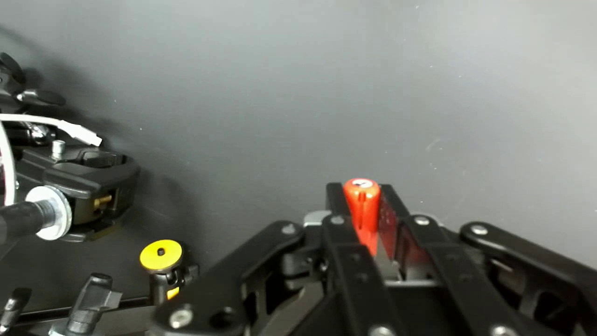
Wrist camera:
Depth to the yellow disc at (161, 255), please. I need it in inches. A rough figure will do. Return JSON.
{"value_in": 12}
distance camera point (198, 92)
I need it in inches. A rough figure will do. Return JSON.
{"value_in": 12}
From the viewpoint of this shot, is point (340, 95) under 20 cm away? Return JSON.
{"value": false}
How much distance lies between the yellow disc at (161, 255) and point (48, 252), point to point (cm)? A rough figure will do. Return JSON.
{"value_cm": 14}
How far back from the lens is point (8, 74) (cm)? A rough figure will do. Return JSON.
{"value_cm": 29}
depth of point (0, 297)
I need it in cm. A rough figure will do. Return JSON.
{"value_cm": 36}
